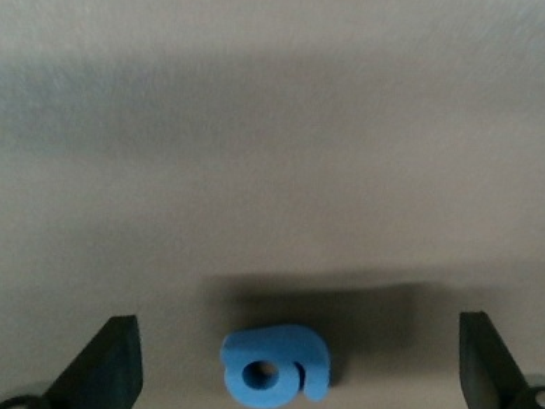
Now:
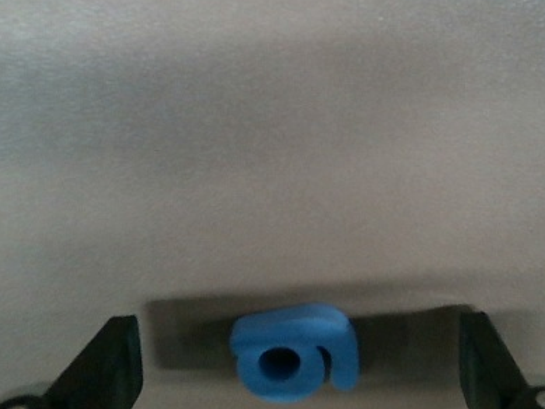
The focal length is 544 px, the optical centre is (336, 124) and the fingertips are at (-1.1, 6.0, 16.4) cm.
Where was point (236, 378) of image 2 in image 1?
[223, 385]
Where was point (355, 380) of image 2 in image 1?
[325, 390]
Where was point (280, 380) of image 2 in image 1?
[261, 389]
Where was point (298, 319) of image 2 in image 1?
[279, 337]
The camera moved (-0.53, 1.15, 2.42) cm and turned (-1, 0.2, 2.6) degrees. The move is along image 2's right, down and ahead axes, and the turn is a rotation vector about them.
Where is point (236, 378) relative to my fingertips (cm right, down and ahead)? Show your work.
Match in image 1: (223, 385)
Lens distortion: small
Corrected for the turn = (223, 385) rotated by (1, -0.2, -2.6) degrees = (234, 378)
Disparity in x = 234 - 236 = -2 px, too small to triangulate
Depth by eye ≈ 15.4 cm
Right of the camera = (x - centre x) × depth / focal length = (236 - 336) × 15.4 / 544 = -2.8 cm
Down from the camera = (y - centre y) × depth / focal length = (378 - 124) × 15.4 / 544 = 7.2 cm
From the fingertips = (right, down, depth) - fingertips = (-2.8, 7.2, 15.4) - (-1.1, 6.0, 16.4) = (-1.7, 1.2, -1.0) cm
Is that point where the fingertips would close? maybe
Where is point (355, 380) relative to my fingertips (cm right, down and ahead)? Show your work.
Match in image 1: (325, 390)
Lens distortion: small
Corrected for the turn = (325, 390) rotated by (1, -0.2, -2.6) degrees = (335, 379)
Disparity in x = 335 - 355 = -20 px
Pixels from centre = 335 - 336 = -1 px
Depth = (focal length × move right - pixels from centre × move ahead) / disparity = (544 × (-0.53) - (-1) × 2.42) / (-20) = (-288.32 - (-2.42)) / (-20) = -285.9 / (-20) = 14.3 cm
Right of the camera = (x - centre x) × depth / focal length = (355 - 336) × 14.3 / 544 = 0.5 cm
Down from the camera = (y - centre y) × depth / focal length = (380 - 124) × 14.3 / 544 = 6.7 cm
From the fingertips = (right, down, depth) - fingertips = (0.5, 6.7, 14.3) - (-1.1, 6.0, 16.4) = (1.6, 0.7, -2.1) cm
Is that point where the fingertips would close? yes
